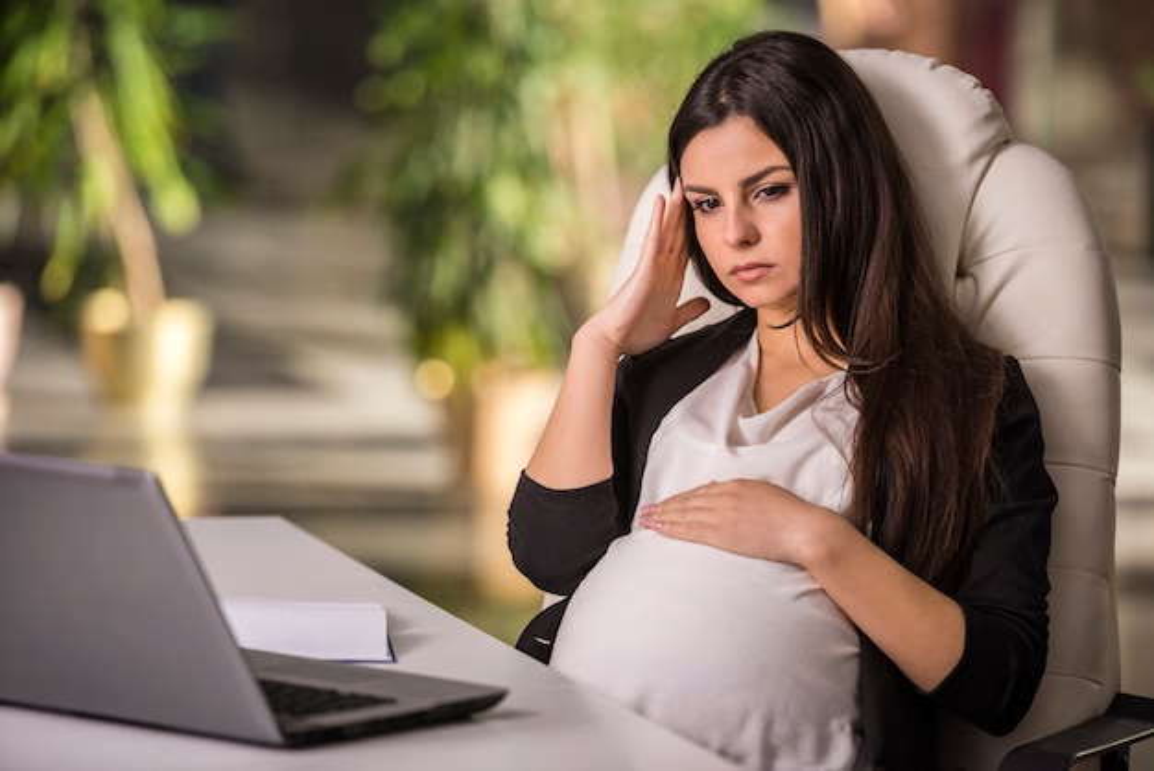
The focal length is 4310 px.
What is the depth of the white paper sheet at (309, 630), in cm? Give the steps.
Endpoints: (230, 627), (388, 634)
Real size ≈ 14.6 cm
Size in pixels = √((388 - 230)² + (634 - 627)²) = 158 px
Depth = focal length × real size / size in pixels = 4310 × 14.6 / 158 = 398.3 cm
